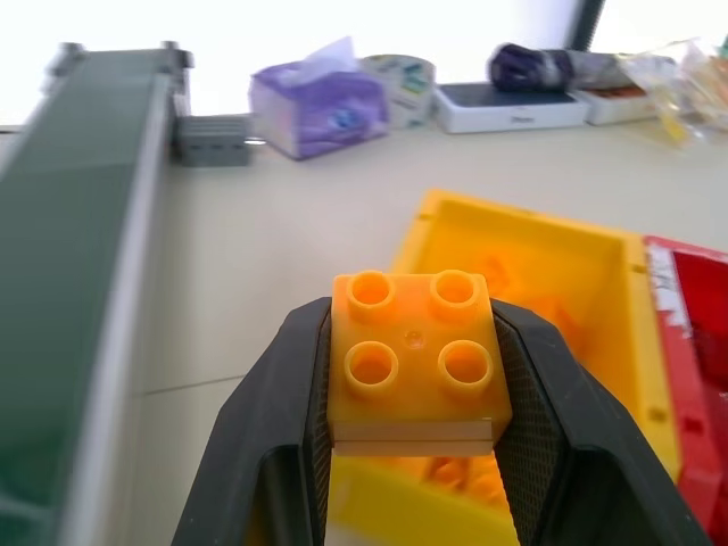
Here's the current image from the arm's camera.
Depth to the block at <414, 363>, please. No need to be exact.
8 cm

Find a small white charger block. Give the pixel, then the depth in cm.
I don't see a small white charger block.

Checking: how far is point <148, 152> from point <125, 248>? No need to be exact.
12 cm

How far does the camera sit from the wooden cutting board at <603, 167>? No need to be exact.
I can't see the wooden cutting board here.

